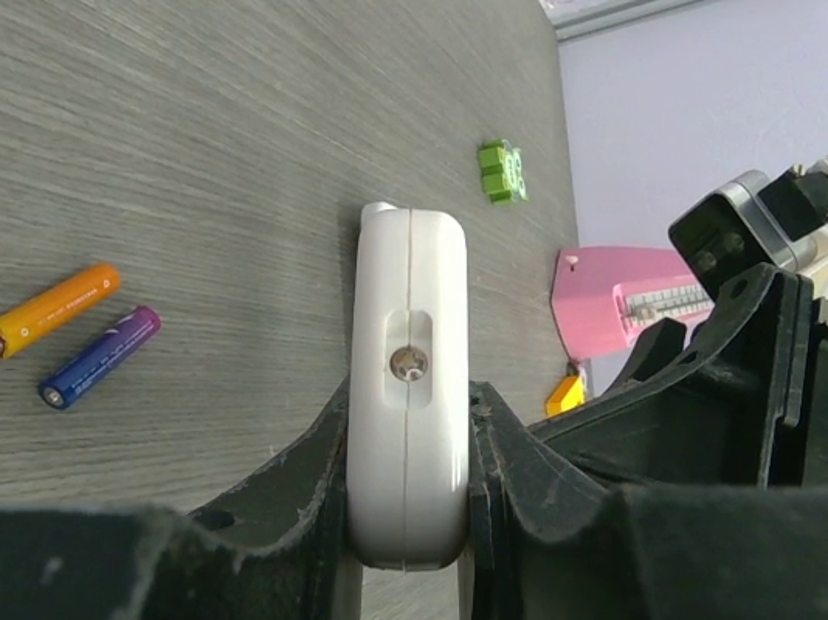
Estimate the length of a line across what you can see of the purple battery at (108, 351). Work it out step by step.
Physical size: about 4.4 cm
Opposite edges: (45, 402), (156, 314)
Size in pixels = sqrt((156 - 45)^2 + (402 - 314)^2) = 142 px
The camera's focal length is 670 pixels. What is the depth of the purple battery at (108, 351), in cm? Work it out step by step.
Depth = focal length * physical size / size in pixels = 670 * 4.4 / 142 = 20.8 cm
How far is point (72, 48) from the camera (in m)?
0.216
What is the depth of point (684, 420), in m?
0.195
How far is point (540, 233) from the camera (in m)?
0.714
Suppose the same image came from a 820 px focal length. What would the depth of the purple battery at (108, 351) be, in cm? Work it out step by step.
Depth = focal length * physical size / size in pixels = 820 * 4.4 / 142 = 25.4 cm
